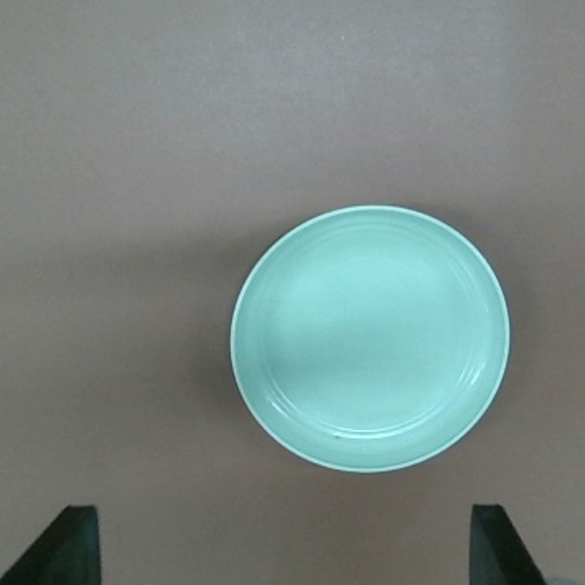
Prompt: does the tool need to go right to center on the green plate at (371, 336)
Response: yes

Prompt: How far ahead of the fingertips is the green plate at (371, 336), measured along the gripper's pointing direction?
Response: 30.8 cm

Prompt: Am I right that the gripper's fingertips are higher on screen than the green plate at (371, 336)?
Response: no

